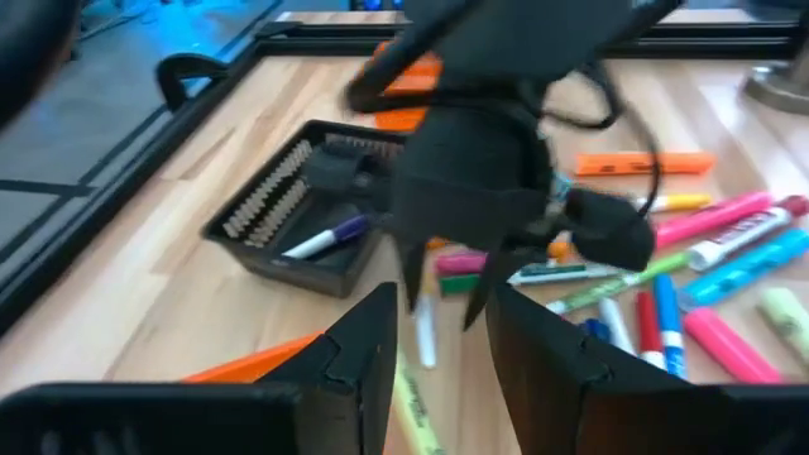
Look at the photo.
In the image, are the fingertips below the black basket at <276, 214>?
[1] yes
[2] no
[1]
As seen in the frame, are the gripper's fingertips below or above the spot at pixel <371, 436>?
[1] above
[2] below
[1]
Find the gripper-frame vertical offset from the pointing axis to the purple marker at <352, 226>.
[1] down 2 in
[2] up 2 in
[1]
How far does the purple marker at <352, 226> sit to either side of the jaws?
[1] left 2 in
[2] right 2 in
[1]
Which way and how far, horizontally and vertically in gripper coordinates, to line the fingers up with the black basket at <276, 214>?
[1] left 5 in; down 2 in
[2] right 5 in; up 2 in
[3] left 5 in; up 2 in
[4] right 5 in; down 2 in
[1]
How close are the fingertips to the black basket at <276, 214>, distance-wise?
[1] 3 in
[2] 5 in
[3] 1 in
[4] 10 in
[4]
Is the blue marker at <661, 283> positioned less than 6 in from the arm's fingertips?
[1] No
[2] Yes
[1]
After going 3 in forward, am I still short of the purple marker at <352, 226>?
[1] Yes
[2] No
[1]
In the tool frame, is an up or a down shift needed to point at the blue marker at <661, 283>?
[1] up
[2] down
[2]
